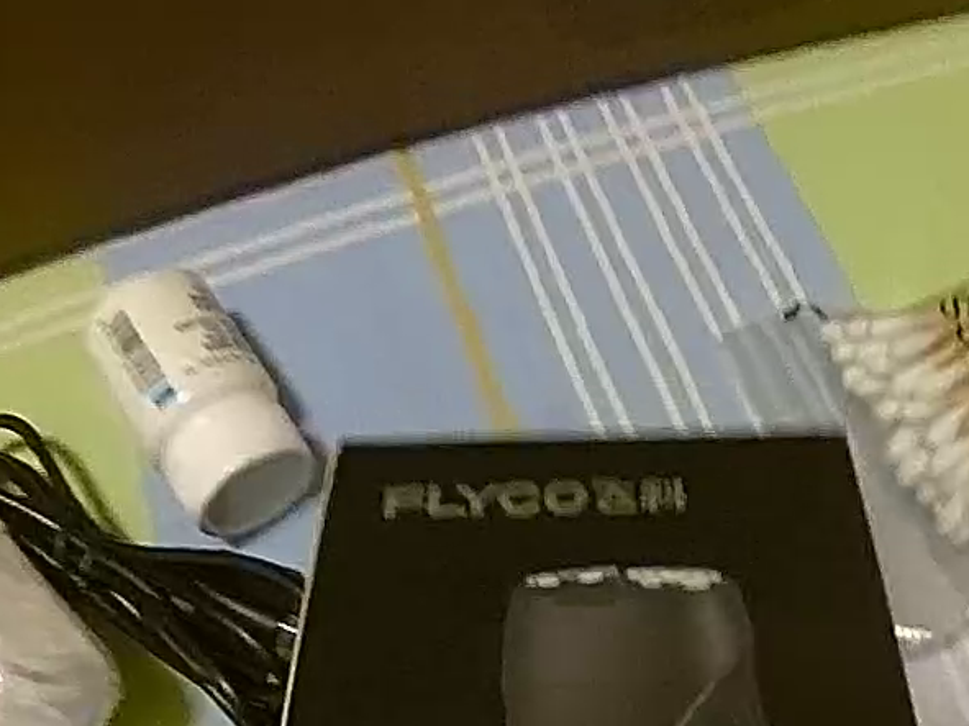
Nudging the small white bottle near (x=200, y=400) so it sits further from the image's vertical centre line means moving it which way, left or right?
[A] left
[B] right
[A] left

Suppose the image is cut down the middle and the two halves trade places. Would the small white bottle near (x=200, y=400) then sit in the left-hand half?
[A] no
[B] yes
[A] no

